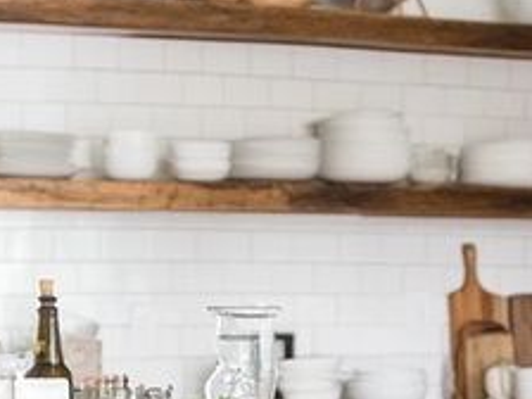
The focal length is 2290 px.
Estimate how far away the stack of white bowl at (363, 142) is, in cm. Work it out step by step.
Edge pixels: (318, 147), (411, 147)
Physical size: about 27.0 cm
Size in pixels = 411 - 318 = 93 px
Distance from the camera = focal length * physical size / size in pixels = 2290 * 27.0 / 93 = 664.8 cm
